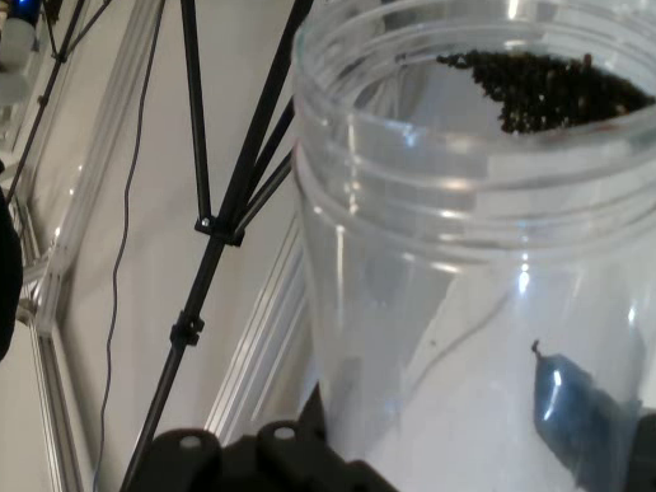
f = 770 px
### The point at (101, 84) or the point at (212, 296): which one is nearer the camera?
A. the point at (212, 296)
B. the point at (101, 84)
A.

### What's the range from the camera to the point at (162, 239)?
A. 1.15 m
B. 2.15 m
B.

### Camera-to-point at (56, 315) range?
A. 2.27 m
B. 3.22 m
B.

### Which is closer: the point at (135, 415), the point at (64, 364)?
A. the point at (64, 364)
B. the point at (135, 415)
B.

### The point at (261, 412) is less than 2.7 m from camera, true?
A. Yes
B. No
A.

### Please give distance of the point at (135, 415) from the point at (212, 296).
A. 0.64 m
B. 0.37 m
A.

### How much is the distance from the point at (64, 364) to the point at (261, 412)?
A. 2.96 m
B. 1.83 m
B.

